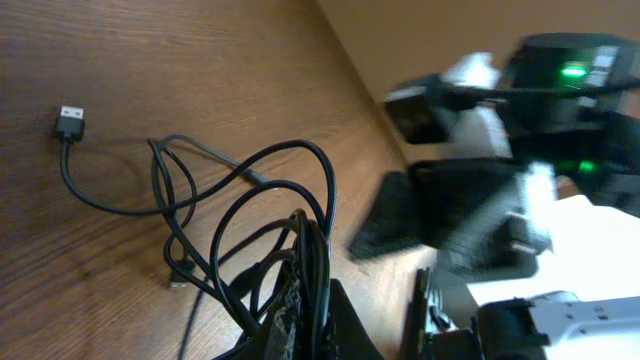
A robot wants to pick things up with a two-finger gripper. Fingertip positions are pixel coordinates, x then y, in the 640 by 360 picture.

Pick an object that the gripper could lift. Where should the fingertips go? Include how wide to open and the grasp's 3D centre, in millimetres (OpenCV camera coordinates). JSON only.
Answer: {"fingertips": [[301, 192], [317, 230]], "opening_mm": 34, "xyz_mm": [-9, 26, 273]}

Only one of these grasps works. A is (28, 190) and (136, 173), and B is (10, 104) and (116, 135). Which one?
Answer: B

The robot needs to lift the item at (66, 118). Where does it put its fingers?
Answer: [[18, 104], [113, 139]]

